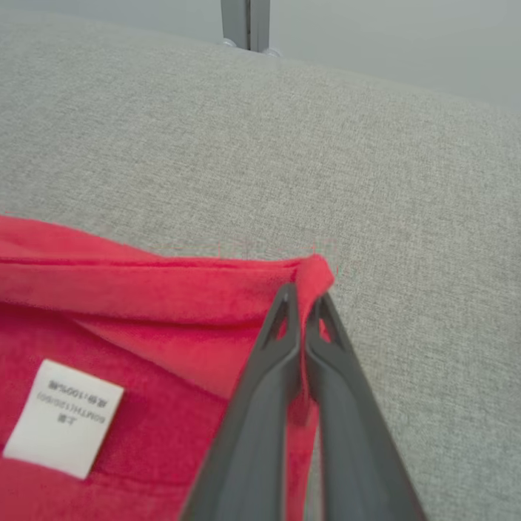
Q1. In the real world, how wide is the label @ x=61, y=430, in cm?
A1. 2.6

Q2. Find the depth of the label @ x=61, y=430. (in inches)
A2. 4.4

